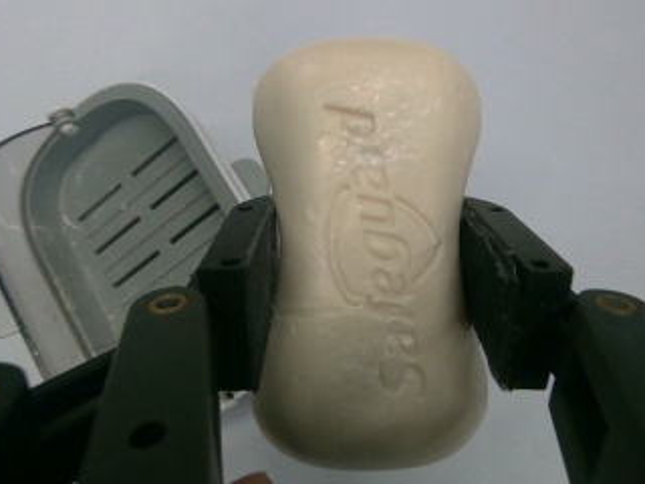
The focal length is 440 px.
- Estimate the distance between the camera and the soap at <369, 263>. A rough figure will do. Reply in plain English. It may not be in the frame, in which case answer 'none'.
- It's roughly 9 centimeters from the lens.
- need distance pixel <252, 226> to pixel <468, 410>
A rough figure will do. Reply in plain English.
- Close to 6 centimeters.
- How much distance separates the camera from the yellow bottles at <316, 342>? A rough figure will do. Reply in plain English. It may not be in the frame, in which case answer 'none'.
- none
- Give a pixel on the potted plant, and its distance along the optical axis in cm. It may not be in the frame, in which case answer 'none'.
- none
